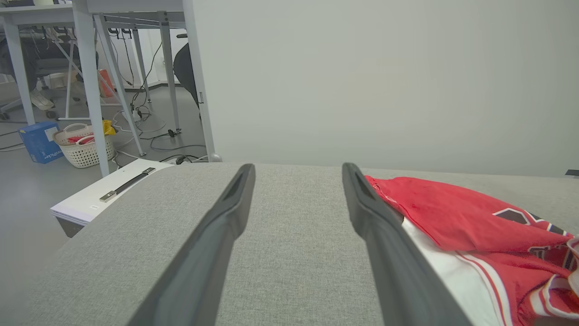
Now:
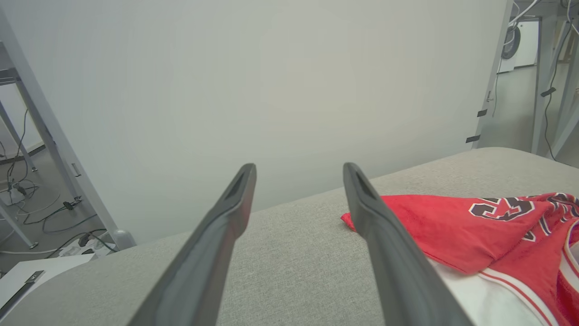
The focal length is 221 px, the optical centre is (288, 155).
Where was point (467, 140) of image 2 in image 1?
[567, 172]
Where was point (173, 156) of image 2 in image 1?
[272, 106]
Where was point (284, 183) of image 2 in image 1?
[356, 157]
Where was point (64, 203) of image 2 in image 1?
[168, 131]
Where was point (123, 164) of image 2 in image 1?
[234, 103]
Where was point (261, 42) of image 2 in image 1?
[377, 20]
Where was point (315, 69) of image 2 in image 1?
[421, 55]
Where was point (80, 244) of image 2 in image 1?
[177, 162]
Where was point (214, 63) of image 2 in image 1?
[330, 32]
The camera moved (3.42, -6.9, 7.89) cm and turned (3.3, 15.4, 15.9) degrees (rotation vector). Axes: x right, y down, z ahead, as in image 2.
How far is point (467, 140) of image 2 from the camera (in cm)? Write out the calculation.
Same point in image 1: (567, 172)
Lens distortion: too large to triangulate
Depth ≈ 76.5 cm
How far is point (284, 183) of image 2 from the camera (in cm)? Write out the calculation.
Same point in image 1: (356, 157)
Lens distortion: small
Without the rotation = (356, 157) rotated by (-3.3, -15.4, -15.9) degrees = (295, 159)
Disparity in y = 159 − 183 = -24 px
Pixels from centre = 159 − 155 = 4 px
Depth = (focal length × move down − pixels from centre × move ahead) / disparity = (221 × (-6.9) − 4 × 7.89) / (-24) = (-1524.9 − 31.56) / (-24) = -1556.46 / (-24) = 64.9 cm
